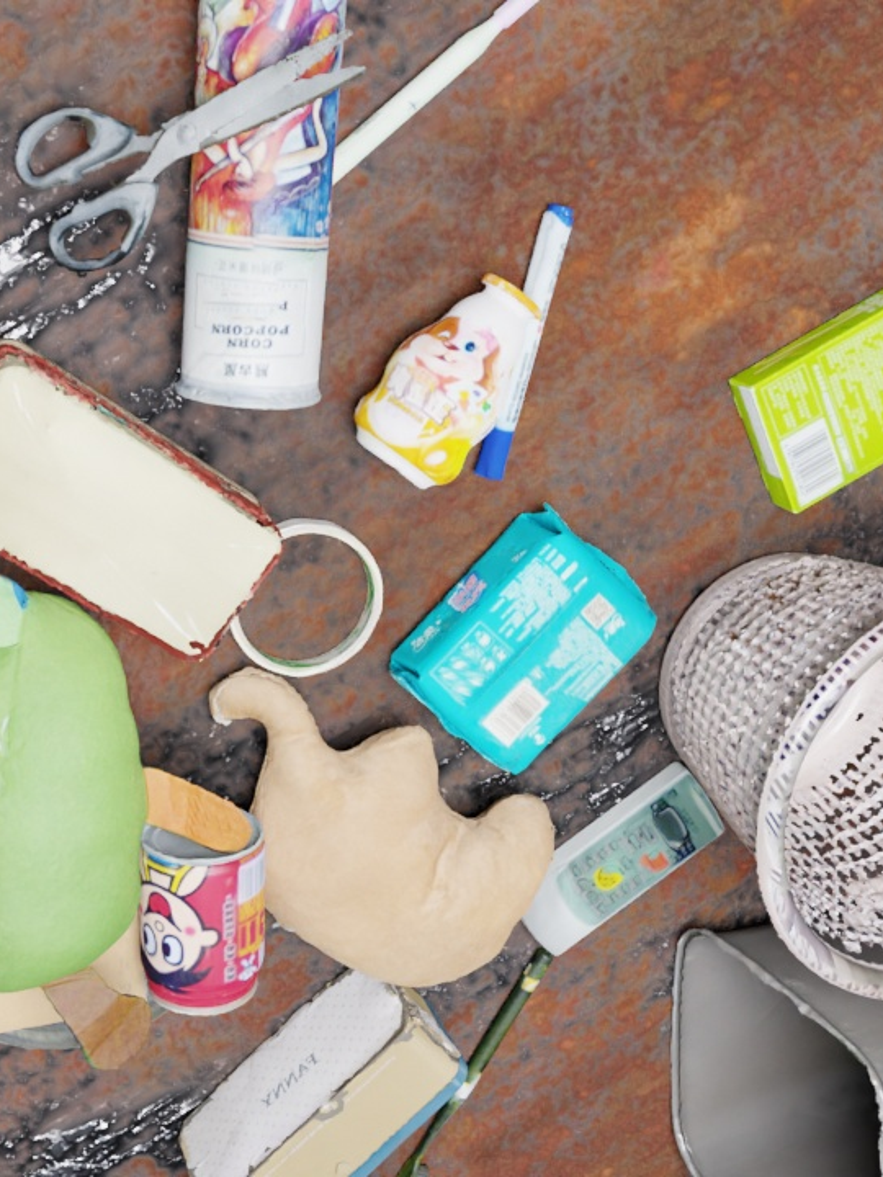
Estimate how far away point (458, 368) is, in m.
0.732
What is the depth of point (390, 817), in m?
0.788
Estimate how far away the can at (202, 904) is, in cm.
79.3
